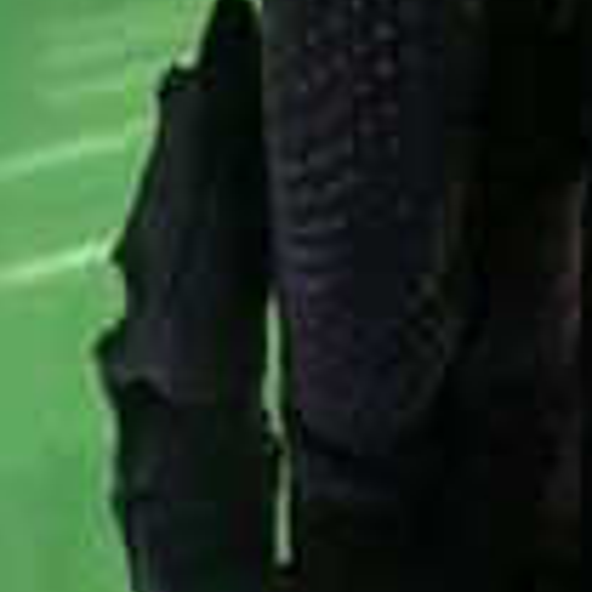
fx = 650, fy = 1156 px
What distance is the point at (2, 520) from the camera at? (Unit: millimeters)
1323 millimeters
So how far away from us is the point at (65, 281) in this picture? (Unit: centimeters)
123.9 centimeters
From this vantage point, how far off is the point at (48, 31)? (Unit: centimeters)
113.9 centimeters
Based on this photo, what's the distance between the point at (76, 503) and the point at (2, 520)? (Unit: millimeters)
126 millimeters
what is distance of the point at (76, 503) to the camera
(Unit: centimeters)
134.1 centimeters
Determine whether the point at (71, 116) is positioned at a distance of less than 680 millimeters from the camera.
no
